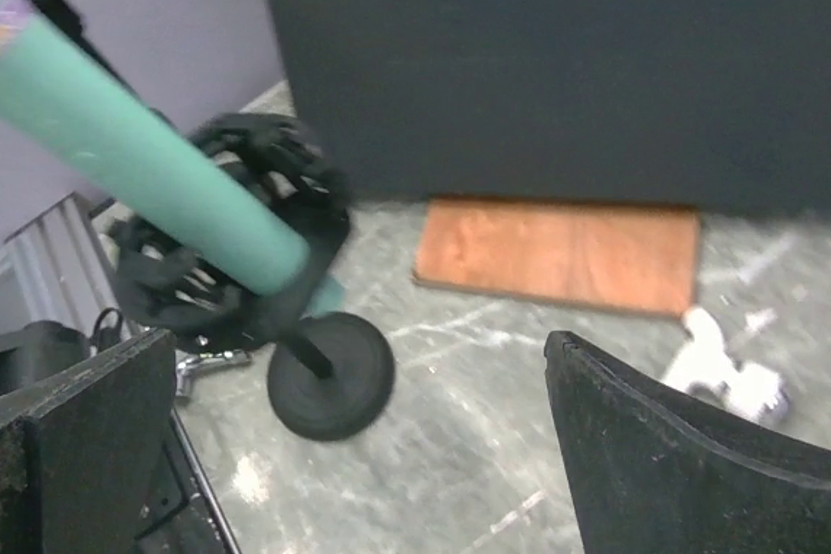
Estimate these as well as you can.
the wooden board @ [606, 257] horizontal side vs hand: right
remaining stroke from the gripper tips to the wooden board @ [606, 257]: 24.7cm
